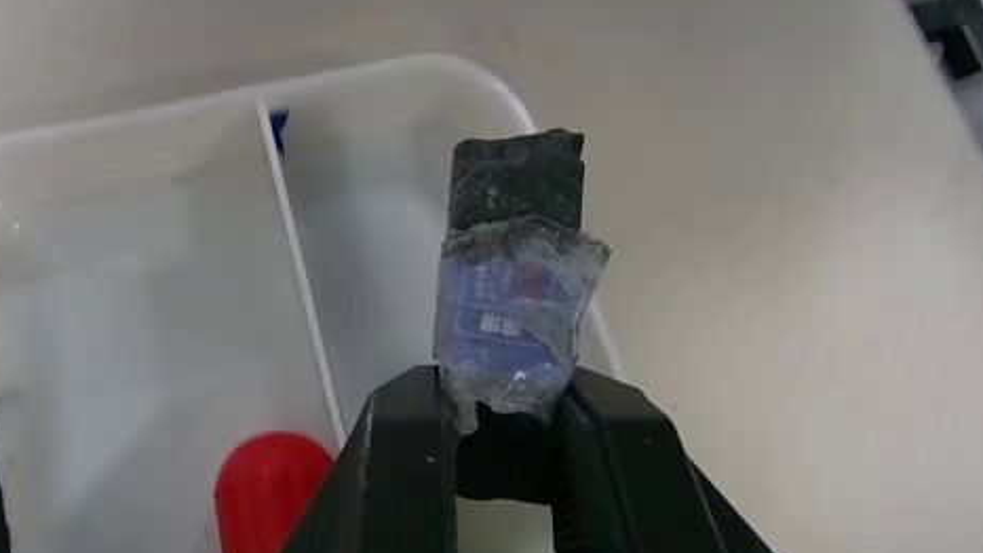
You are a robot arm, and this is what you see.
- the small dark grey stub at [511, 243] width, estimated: 1.8 cm.
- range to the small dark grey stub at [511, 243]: 9.2 cm.
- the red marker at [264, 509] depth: 10.5 cm.
